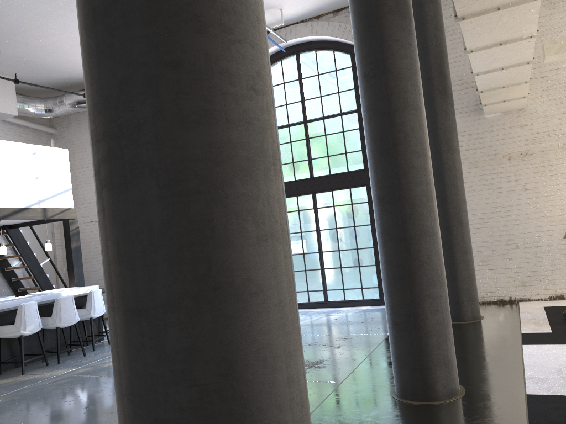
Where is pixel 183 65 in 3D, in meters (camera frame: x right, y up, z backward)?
(-0.24, 0.37, -1.17)

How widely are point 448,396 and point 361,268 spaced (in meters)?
5.20

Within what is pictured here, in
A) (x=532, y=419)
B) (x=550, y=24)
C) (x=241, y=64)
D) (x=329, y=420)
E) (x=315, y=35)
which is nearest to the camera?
(x=241, y=64)

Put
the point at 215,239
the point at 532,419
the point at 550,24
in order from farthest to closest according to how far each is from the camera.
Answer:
the point at 550,24 > the point at 532,419 > the point at 215,239

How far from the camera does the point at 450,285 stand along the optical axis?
678 cm

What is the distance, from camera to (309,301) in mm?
9542

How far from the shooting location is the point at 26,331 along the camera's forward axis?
21.9 feet

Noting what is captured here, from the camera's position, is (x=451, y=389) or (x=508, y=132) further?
(x=508, y=132)

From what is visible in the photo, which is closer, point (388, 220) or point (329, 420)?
point (329, 420)

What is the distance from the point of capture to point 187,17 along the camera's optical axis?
1.18 metres

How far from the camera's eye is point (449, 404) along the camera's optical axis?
3.82m

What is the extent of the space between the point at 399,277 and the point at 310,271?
18.3ft

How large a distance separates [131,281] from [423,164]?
3258mm

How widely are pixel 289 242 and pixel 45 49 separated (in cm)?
956

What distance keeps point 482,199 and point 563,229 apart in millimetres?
1230

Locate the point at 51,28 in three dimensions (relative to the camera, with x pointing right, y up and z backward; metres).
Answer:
(-3.96, 3.26, -8.38)

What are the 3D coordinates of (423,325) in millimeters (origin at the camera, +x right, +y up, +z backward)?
(1122, -849, -3923)

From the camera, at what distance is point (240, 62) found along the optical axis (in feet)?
4.08

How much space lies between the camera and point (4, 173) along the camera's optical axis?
7.85 m

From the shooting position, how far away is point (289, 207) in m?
9.69

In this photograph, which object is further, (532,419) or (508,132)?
(508,132)

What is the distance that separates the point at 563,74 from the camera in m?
7.39

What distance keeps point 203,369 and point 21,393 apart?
5491 mm
